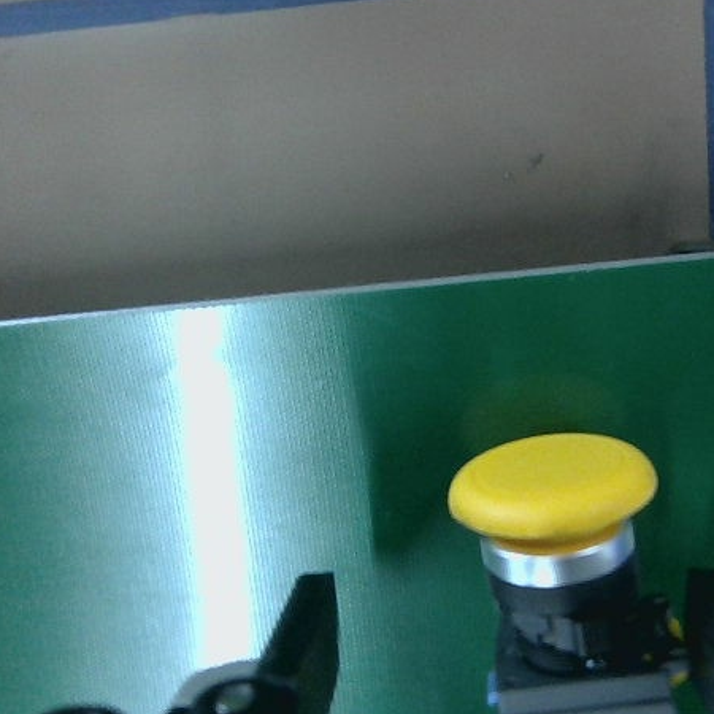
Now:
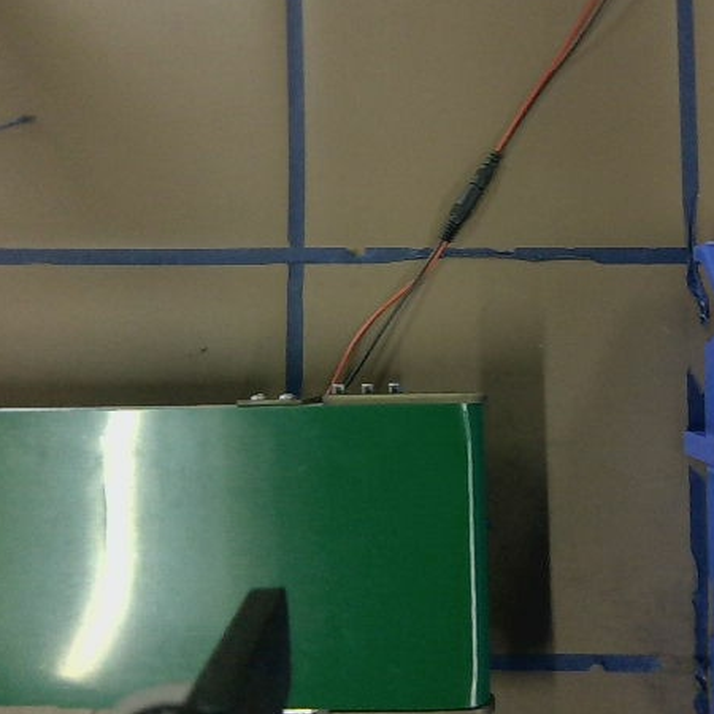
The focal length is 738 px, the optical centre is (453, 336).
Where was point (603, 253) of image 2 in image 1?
out of view
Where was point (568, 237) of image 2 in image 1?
out of view
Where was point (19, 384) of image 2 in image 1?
[184, 260]
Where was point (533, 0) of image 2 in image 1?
out of view
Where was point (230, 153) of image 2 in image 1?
out of view
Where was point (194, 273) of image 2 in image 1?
[505, 3]
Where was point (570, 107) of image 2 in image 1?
out of view
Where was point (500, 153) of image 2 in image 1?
out of view
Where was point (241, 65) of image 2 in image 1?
out of view
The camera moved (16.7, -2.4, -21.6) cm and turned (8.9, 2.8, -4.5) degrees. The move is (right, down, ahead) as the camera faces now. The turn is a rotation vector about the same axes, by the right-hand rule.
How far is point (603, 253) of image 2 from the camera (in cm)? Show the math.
Same point in image 1: out of view, so can't triangulate
Estimated depth ≈ 44.0 cm
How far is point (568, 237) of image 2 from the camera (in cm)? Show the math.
Same point in image 1: out of view, so can't triangulate
Estimated depth ≈ 44.1 cm
